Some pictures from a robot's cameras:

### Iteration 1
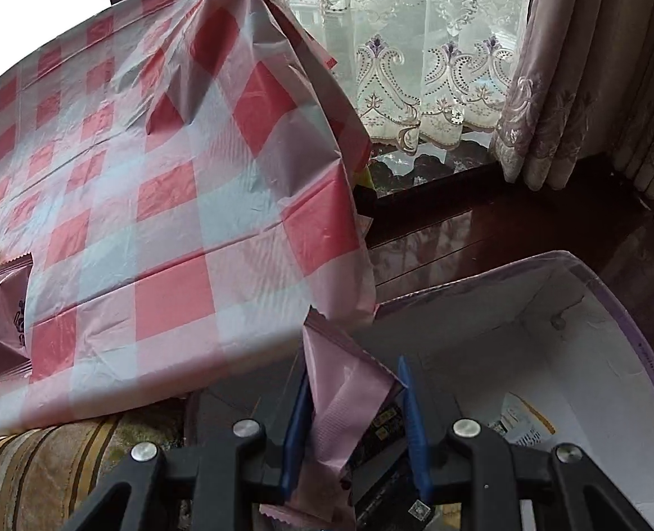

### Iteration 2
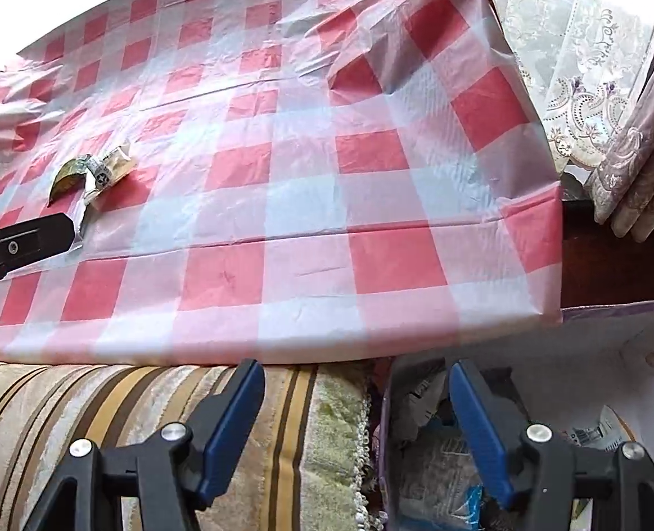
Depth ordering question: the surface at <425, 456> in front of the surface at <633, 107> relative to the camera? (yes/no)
Yes.
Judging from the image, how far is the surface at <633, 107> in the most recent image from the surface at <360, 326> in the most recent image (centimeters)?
Around 113.7 centimeters.
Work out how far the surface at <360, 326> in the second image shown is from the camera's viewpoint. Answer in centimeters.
Around 18.8 centimeters.
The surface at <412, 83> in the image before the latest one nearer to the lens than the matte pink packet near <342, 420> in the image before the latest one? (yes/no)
No.
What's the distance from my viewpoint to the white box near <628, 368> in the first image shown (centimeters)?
Around 18.6 centimeters.
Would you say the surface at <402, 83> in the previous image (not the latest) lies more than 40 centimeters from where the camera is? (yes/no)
Yes.
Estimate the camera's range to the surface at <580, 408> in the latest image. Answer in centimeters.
Around 26.4 centimeters.
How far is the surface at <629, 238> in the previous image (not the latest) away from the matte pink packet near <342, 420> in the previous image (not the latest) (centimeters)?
Around 152.1 centimeters.
